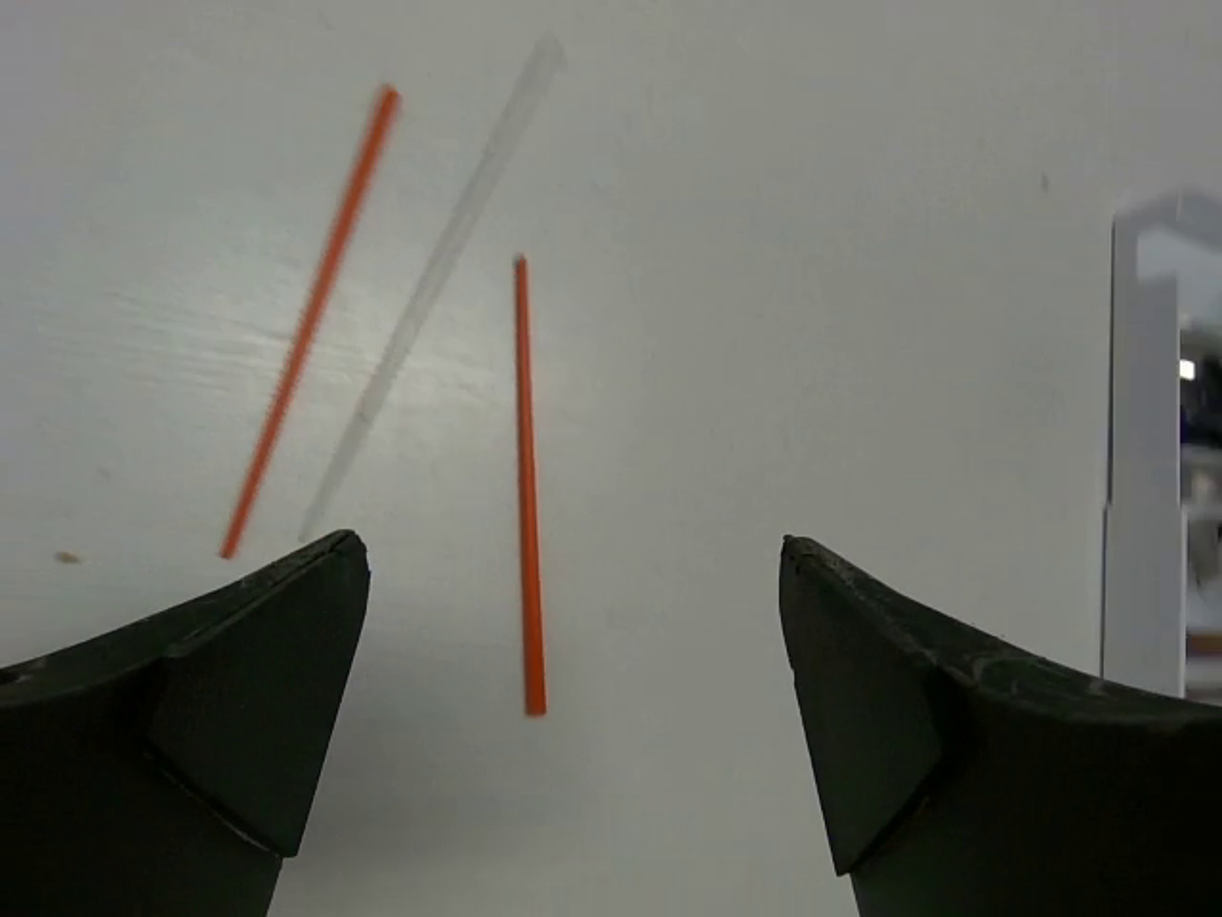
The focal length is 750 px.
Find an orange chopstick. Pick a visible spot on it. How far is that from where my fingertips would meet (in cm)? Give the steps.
Where the fingertips would meet: at (569, 550), depth: about 14.9 cm
Orange chopstick: at (388, 100), depth: about 29.4 cm
Ahead = object depth - fingertip depth = 29.4 - 14.9 = 14.5 cm
Right of the fingertips: about -7.7 cm
Down from the fingertips: about -16.1 cm
Distance = sqrt(ahead^2 + right^2 + down^2) = sqrt(14.5^2 + (-7.7)^2 + (-16.1)^2) = 23.0 cm
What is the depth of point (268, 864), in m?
0.106
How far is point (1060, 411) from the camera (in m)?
0.443
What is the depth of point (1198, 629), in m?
0.473
